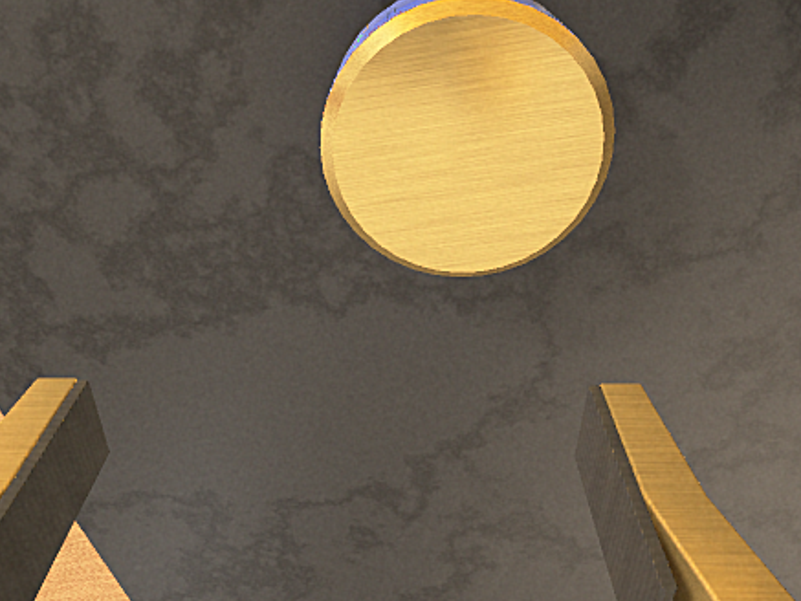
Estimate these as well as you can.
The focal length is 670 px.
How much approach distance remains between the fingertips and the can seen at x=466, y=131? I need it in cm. 9.6 cm
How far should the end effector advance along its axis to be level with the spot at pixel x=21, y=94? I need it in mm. 132 mm
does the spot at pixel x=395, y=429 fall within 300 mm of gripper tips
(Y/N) Y
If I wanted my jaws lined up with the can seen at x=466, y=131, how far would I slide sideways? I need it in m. right by 0.028 m
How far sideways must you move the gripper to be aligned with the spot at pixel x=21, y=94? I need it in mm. left by 115 mm
